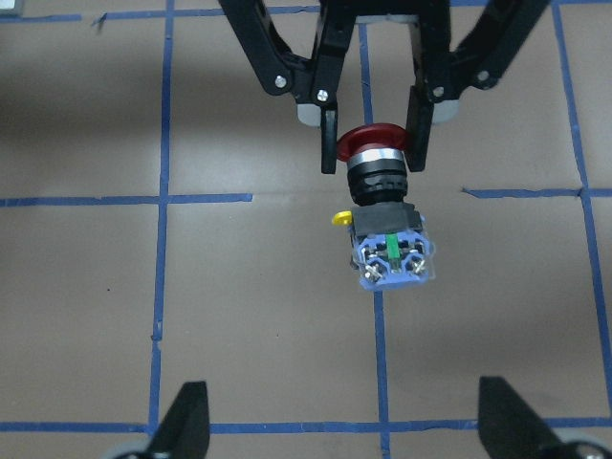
Is the surface at x=271, y=52 nearer the camera than the surface at x=223, y=81, or is it the reverse? Answer: surface at x=271, y=52
Give an estimate of the distance between the surface at x=312, y=417 and the surface at x=106, y=421. I need it in cm. Answer: 21.3
What distance separates the surface at x=12, y=346 from the camera? I need it in cm. Answer: 47.6
What's the camera's distance to the surface at x=418, y=292? I need it in cm. Answer: 47.9
Distance of the surface at x=106, y=421 from the lens? I need it in cm. Answer: 45.9
